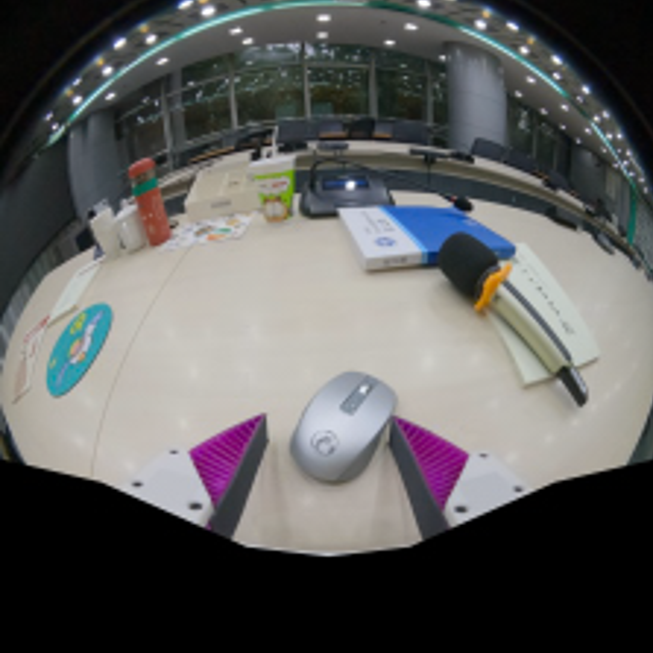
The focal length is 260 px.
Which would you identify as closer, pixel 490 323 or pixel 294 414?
pixel 294 414

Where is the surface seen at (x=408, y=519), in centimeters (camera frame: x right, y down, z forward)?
(6.0, 14.3, 14.1)

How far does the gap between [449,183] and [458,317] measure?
8.192 feet

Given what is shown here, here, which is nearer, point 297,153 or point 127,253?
point 127,253

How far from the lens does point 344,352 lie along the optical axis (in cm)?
25.6

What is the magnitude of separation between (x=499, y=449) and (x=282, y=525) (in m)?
0.19

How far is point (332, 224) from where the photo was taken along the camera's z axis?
47.6cm

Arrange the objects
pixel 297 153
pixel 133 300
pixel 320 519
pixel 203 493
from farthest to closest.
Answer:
pixel 297 153
pixel 133 300
pixel 320 519
pixel 203 493

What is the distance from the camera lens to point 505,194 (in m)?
1.96

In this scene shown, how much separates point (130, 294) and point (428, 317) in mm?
487

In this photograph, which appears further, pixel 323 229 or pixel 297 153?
pixel 297 153

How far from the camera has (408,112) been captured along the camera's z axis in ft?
12.15

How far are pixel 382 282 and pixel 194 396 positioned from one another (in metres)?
0.27

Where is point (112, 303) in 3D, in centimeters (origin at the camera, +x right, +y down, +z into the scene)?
(-40.1, -4.3, 34.9)

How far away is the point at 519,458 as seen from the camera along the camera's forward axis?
15.6 cm

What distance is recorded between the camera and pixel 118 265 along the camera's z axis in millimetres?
464

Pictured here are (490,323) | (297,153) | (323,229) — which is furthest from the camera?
(297,153)

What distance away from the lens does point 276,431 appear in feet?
0.66

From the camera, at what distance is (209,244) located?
456 millimetres

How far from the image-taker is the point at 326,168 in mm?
1492

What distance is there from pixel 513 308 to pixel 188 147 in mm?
5534

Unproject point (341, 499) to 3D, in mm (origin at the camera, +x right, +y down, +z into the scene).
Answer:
(11, 128, 158)

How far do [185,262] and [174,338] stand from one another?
20.2 cm
